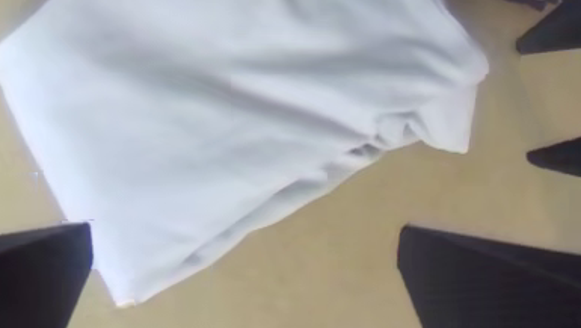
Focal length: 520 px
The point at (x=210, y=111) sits 10.6 in from the camera.
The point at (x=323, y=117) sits 12.1 in from the camera.
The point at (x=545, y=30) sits 11.5 in from the camera.
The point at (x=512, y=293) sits 2.9 in from the camera.
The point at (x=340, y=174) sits 13.7 in from the camera.
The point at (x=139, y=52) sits 10.1 in from the camera.
